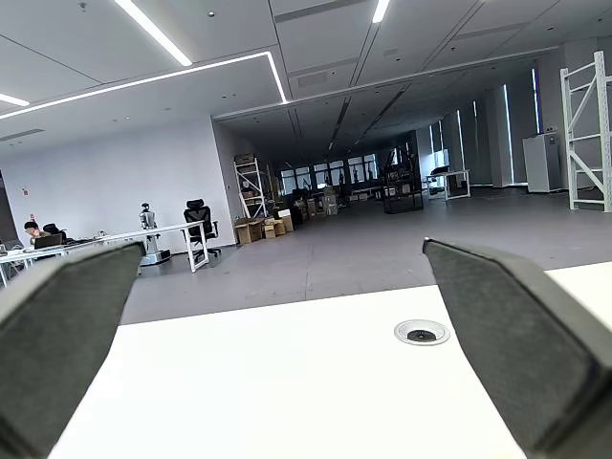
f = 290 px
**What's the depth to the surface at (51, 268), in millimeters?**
65 millimeters.

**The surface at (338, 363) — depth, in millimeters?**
347 millimeters.

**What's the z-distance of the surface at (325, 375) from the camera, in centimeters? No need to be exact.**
33 centimeters.

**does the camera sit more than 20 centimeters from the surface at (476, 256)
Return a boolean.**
False

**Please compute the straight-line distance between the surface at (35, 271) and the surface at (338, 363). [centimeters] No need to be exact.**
33 centimeters.

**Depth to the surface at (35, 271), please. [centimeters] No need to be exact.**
7 centimeters.

